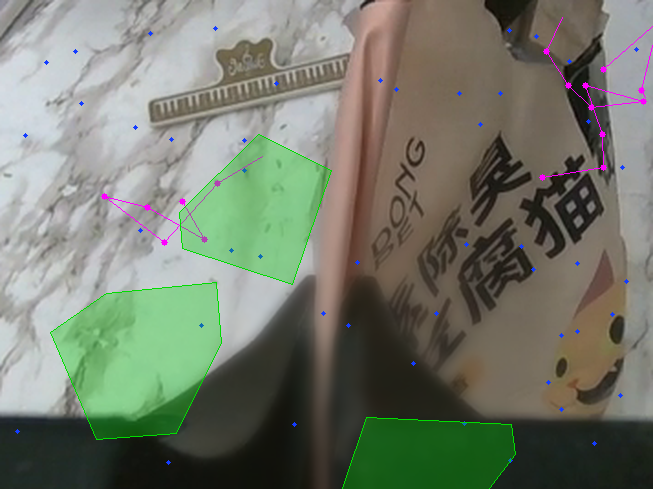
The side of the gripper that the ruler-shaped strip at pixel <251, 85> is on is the left.
